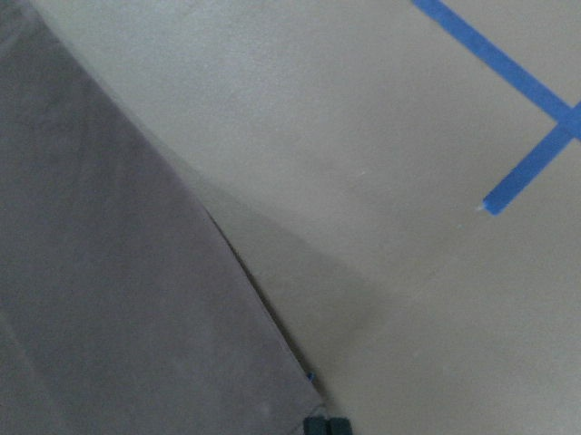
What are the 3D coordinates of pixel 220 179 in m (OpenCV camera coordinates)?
(-0.038, -0.019, 0.225)

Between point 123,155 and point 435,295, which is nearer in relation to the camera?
point 435,295

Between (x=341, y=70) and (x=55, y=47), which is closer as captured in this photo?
(x=341, y=70)

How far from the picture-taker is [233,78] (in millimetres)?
231

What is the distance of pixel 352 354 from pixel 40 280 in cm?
17.2

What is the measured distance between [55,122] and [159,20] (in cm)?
8.4

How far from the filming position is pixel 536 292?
7.71 inches

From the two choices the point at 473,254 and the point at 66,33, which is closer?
the point at 473,254

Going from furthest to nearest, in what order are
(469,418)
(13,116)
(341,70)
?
(13,116), (341,70), (469,418)

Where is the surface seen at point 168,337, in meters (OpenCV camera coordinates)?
(-0.063, 0.062, 0.214)

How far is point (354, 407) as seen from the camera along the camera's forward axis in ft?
0.66

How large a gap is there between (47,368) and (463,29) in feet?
0.92

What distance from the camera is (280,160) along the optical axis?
8.72 inches

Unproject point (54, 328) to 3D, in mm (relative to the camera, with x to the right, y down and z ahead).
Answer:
(-127, 60, 224)

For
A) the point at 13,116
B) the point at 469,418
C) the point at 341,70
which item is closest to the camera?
the point at 469,418

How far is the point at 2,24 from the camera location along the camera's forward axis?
0.25 m

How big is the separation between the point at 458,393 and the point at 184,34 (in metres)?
0.24

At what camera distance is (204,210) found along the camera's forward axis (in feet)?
0.73

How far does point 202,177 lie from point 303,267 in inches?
2.87

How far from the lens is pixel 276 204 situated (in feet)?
0.72

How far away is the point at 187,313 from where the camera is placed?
0.21 metres

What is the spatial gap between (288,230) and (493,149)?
10.9 centimetres

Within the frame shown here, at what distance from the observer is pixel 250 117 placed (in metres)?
0.23
